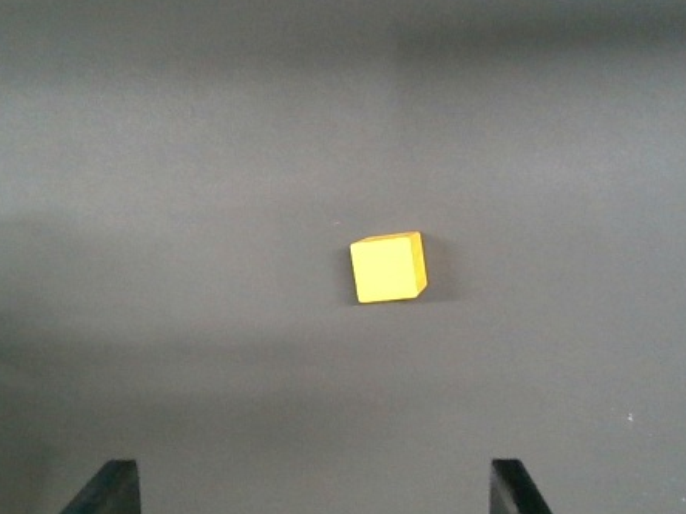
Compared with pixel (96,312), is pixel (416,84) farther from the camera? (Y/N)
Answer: N.
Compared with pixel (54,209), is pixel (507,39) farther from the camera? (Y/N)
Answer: N.
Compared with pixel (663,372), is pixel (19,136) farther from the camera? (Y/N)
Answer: Y.
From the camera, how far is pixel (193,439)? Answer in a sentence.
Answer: The depth is 587 millimeters.
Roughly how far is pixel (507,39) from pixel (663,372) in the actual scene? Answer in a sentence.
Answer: It's about 309 millimeters.
